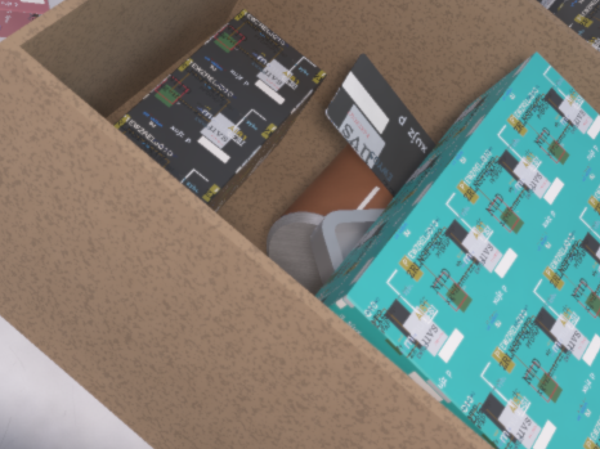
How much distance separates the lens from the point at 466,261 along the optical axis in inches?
21.78

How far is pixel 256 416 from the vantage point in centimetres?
54.5

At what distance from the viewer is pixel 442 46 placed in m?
0.73

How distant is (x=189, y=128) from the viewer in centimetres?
64.0

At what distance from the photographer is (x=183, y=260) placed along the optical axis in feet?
1.67

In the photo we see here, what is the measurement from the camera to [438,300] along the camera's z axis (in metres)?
0.54

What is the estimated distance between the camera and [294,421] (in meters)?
0.53

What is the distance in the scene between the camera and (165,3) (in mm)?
643

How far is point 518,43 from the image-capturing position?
2.313 feet
